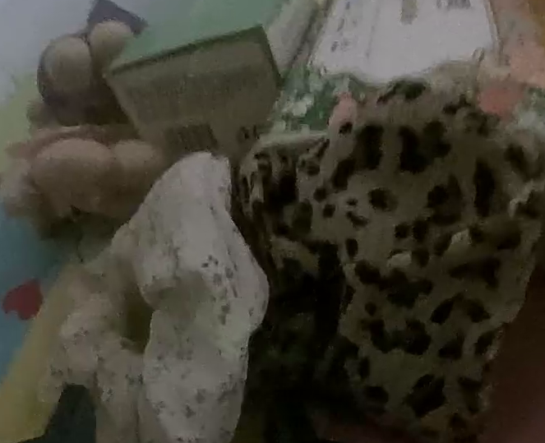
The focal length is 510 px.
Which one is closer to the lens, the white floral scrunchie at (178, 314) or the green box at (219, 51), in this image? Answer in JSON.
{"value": "white floral scrunchie"}
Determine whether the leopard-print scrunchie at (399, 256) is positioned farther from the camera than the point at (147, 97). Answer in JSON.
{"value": false}
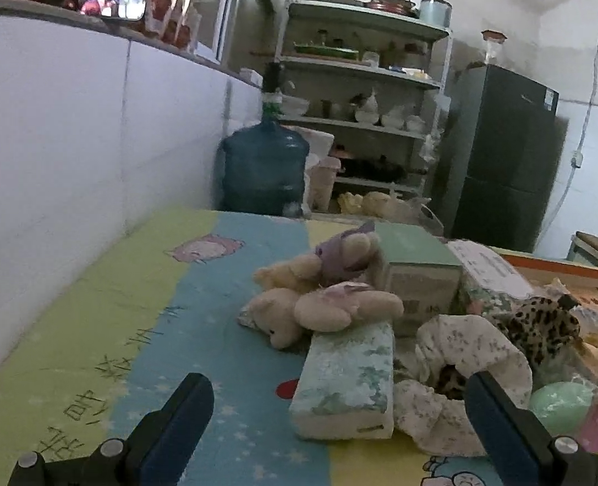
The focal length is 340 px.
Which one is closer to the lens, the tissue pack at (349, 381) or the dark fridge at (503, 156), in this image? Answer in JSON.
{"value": "tissue pack"}
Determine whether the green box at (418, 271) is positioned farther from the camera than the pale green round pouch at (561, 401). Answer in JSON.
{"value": true}
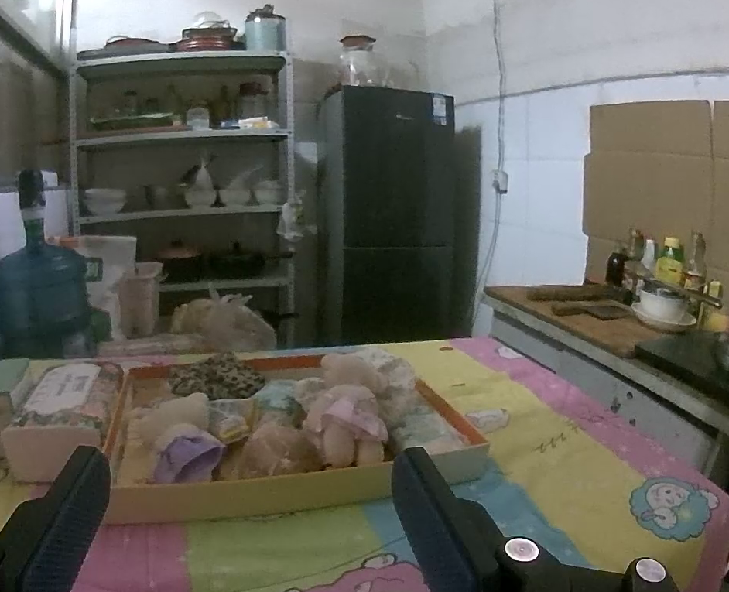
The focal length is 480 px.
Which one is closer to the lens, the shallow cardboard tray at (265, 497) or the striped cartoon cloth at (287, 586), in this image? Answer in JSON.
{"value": "striped cartoon cloth"}
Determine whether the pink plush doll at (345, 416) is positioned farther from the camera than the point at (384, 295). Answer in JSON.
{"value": false}
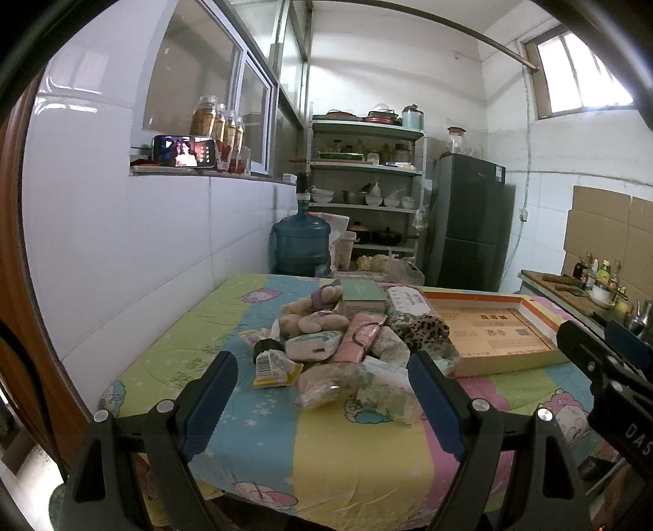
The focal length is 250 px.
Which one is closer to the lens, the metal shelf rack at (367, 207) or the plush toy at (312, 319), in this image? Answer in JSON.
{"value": "plush toy"}
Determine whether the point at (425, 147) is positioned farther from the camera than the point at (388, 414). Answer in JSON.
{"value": true}
